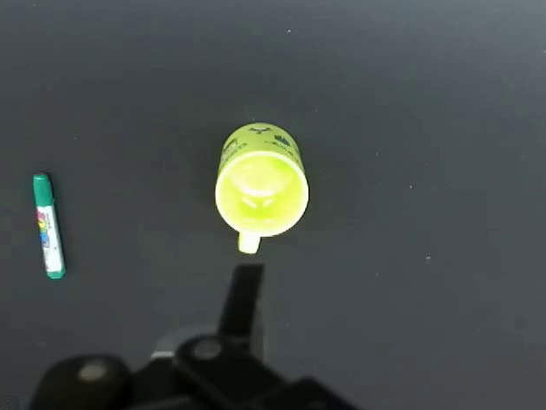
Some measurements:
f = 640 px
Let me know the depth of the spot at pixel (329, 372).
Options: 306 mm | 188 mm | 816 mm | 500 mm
816 mm
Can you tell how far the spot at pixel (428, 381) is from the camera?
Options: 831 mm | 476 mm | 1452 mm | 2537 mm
831 mm
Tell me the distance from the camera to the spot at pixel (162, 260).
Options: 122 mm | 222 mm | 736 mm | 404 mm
736 mm
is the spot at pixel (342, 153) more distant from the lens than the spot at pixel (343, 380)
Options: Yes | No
No
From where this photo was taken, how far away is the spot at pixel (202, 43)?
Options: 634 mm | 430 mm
634 mm
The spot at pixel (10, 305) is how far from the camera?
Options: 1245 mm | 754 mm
754 mm
